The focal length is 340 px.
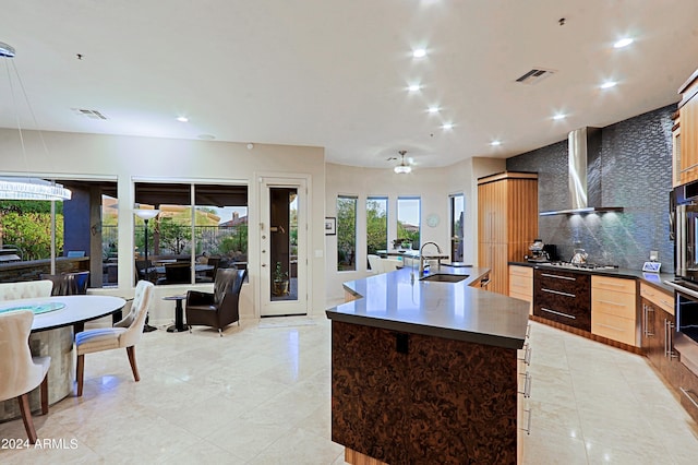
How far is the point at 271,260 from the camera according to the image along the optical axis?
19.0 feet

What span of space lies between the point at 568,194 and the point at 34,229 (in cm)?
823

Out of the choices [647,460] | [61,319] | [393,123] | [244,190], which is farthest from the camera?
[244,190]

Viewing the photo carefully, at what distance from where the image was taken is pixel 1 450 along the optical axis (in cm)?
223

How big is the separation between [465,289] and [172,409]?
2.54 metres

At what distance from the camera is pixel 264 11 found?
232 cm

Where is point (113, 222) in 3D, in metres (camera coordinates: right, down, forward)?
(-3.71, -0.16, 5.30)

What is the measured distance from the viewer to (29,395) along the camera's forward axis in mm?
2684

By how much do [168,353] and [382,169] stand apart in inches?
225

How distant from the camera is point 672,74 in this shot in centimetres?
318

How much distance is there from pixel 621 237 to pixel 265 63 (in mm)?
5002

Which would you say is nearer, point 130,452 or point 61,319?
point 130,452

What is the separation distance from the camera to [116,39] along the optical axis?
2658 mm

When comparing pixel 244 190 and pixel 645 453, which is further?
pixel 244 190

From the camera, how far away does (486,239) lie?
6438mm

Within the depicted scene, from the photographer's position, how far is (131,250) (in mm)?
5293

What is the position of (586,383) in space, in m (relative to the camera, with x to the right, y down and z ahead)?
(2.25, 1.43, 3.19)

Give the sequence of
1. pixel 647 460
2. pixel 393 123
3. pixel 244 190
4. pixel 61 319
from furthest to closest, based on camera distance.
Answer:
1. pixel 244 190
2. pixel 393 123
3. pixel 61 319
4. pixel 647 460

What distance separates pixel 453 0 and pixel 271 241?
445 cm

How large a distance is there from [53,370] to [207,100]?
9.83 ft

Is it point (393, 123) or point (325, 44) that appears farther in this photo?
point (393, 123)

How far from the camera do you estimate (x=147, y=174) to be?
5.34 metres

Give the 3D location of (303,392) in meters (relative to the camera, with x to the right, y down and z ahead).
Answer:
(-0.41, 1.43, 3.01)
